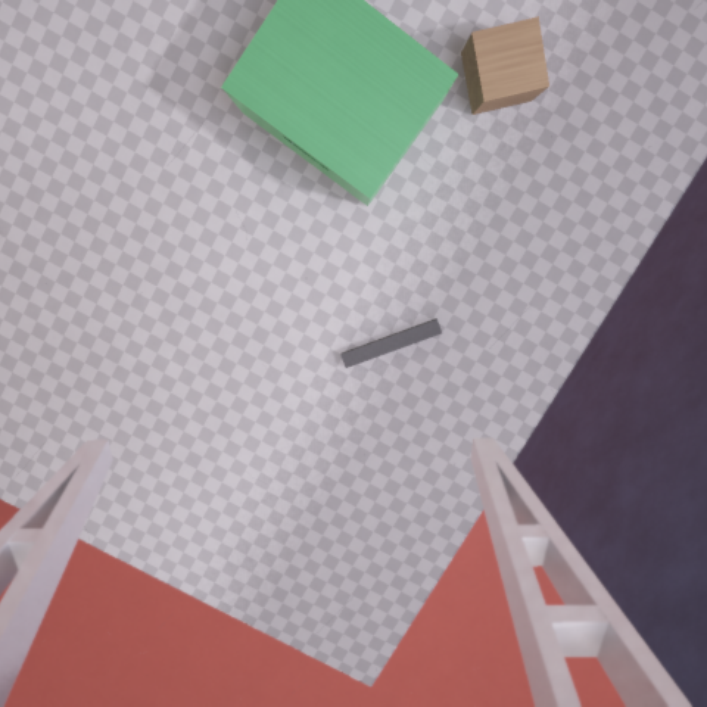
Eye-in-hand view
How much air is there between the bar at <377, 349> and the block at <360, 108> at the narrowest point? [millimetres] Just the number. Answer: 75
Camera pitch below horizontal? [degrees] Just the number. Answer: 80
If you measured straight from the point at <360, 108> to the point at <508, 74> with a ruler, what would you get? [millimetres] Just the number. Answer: 83
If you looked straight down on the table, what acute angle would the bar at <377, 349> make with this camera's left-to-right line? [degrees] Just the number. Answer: 20
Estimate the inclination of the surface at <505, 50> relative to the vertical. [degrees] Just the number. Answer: 90
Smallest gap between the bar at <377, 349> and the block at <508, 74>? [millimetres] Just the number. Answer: 117
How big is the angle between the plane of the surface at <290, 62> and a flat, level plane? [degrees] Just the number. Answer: 0
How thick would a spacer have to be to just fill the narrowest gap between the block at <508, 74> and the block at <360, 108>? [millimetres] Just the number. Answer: 16
